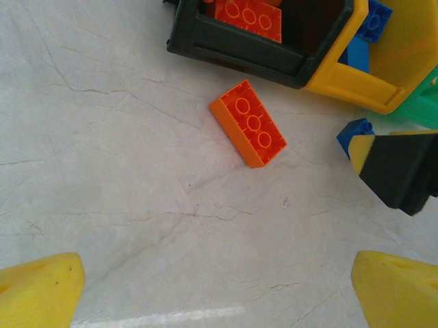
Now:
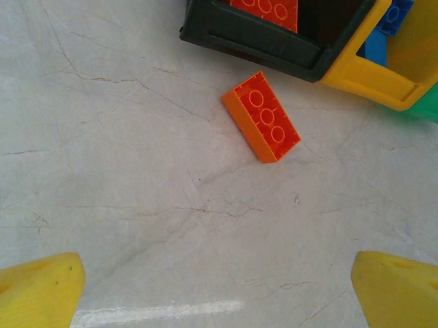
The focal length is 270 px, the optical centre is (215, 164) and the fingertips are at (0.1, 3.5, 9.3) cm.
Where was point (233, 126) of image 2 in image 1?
[221, 133]
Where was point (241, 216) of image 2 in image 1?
[231, 220]
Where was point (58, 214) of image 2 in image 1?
[51, 221]
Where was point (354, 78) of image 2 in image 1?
[338, 84]
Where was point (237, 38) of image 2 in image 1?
[222, 49]
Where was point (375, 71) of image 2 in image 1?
[357, 77]
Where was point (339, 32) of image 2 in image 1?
[320, 41]
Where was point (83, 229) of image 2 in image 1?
[76, 236]
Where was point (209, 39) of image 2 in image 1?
[194, 51]
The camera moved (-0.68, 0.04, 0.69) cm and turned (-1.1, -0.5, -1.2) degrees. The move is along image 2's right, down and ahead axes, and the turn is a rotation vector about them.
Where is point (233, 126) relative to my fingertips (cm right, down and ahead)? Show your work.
Match in image 1: (221, 133)
Lens distortion: small
With the camera's turn undone = (221, 133) rotated by (1.1, 0.5, 1.2) degrees = (224, 128)
Disparity in x = 224 - 233 = -9 px, too small to triangulate
Depth ≈ 21.3 cm
Right of the camera = (x - centre x) × depth / focal length = (233 - 215) × 21.3 / 270 = 1.4 cm
Down from the camera = (y - centre y) × depth / focal length = (126 - 164) × 21.3 / 270 = -3.0 cm
From the fingertips = (right, down, depth) - fingertips = (1.4, -3.0, 21.3) - (0.1, 3.5, 9.3) = (1.3, -6.5, 12.0) cm
Between the fingers? no
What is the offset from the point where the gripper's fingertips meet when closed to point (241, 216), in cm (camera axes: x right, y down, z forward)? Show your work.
Match in image 1: (231, 220)
Lens distortion: small
With the camera's turn undone = (231, 220) rotated by (1.1, 0.5, 1.2) degrees = (232, 215)
Disparity in x = 232 - 241 = -9 px, too small to triangulate
Depth ≈ 21.1 cm
Right of the camera = (x - centre x) × depth / focal length = (241 - 215) × 21.1 / 270 = 2.0 cm
Down from the camera = (y - centre y) × depth / focal length = (216 - 164) × 21.1 / 270 = 4.1 cm
From the fingertips = (right, down, depth) - fingertips = (2.0, 4.1, 21.1) - (0.1, 3.5, 9.3) = (1.9, 0.6, 11.8) cm
Between the fingers? no
